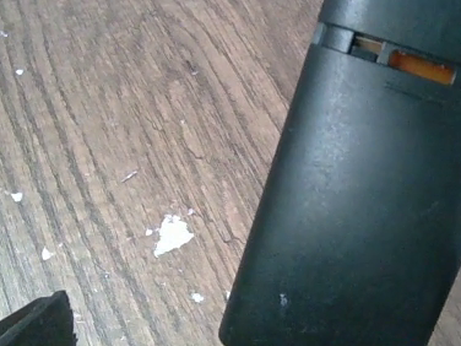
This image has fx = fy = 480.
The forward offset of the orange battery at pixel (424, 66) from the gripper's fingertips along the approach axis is 9 millimeters.
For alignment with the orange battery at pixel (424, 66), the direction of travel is right.
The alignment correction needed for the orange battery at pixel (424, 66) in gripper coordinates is 22 millimeters right and 51 millimeters up.
